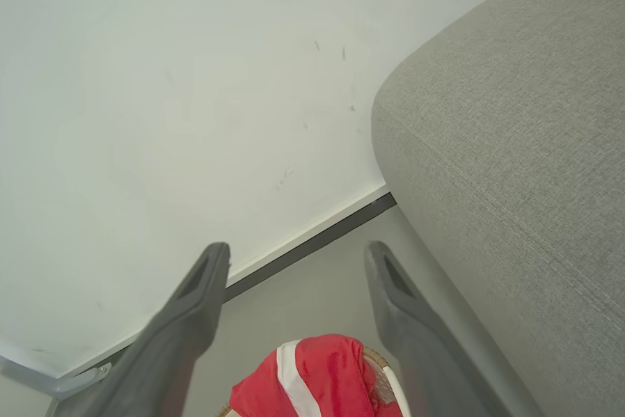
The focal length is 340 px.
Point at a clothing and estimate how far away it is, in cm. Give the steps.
Position in the image: (306, 399)
Edges: (230, 400), (381, 400)
Size in pixels = 381 - 230 = 151 px
Real size: about 21.5 cm
Distance = focal length * real size / size in pixels = 340 * 21.5 / 151 = 48.4 cm
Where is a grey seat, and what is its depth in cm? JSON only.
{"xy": [563, 116], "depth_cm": 23.1}
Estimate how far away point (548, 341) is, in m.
0.219
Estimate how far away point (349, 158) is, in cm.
68.6
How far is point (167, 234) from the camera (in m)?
0.739
